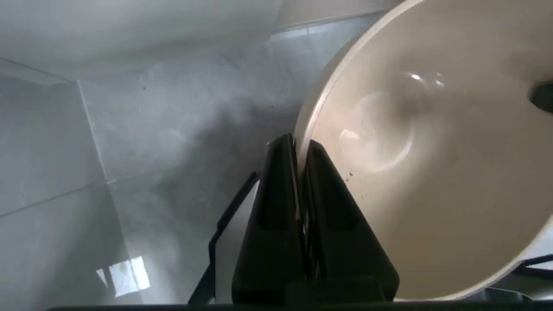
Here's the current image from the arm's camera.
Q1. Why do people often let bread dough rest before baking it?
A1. Resting gives the yeast time to make gas, so the dough rises and the bread turns out lighter.

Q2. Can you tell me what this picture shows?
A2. A dark two-fingered gripper is at the rim of a large beige bowl, with grey tiles in the background.

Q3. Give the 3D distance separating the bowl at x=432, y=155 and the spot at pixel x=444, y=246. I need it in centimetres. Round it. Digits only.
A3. 5

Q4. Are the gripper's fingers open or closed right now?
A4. They look closed, with the tips pinched together on the rim.

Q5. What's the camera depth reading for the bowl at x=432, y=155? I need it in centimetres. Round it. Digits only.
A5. 17

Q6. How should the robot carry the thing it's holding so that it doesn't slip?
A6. Keep a firm, steady grip on the rim and move it slowly without tilting it suddenly.

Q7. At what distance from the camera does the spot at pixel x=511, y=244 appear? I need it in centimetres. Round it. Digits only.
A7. 13

